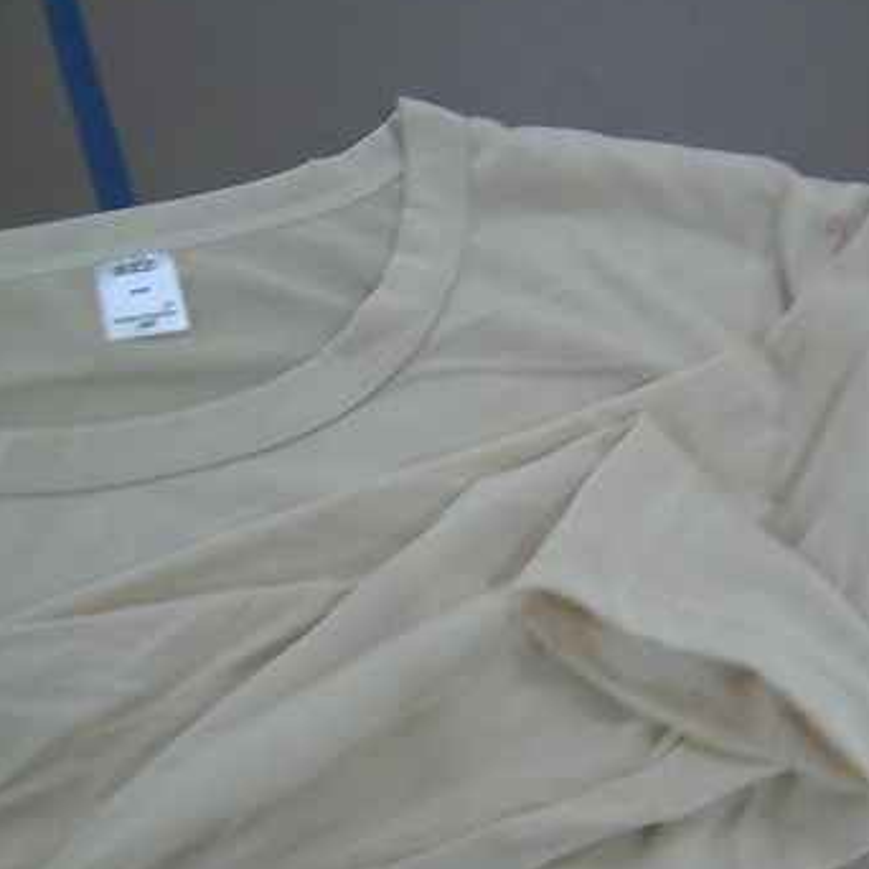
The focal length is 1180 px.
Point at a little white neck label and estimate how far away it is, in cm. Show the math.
Position in the image: (141, 301)
Opposite edges: (99, 303), (179, 289)
Size in the image = sqrt((179 - 99)**2 + (303 - 289)**2) = 81 px
Real size ~ 2.1 cm
Depth = focal length * real size / size in the image = 1180 * 2.1 / 81 = 30.6 cm
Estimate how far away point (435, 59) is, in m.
0.351
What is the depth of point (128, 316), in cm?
31.6
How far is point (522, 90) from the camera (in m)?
0.349
